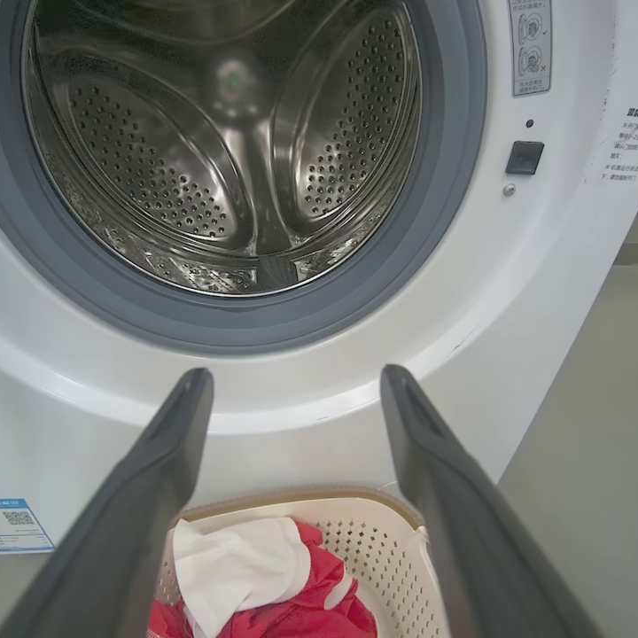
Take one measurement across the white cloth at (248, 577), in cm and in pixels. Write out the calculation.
True size ≈ 12.5 cm
Edge pixels: (177, 579), (308, 576)
Size in the image = √((308 − 177)² + (579 − 576)²) = 131 px
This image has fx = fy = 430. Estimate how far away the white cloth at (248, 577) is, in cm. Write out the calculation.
Depth = focal length × true size / size in the image = 430 × 12.5 / 131 = 41.0 cm
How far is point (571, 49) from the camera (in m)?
0.257
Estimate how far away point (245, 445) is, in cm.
45.0
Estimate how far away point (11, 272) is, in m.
0.324
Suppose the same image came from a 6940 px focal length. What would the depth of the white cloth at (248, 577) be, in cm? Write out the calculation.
Depth = focal length × true size / size in the image = 6940 × 12.5 / 131 = 662.2 cm
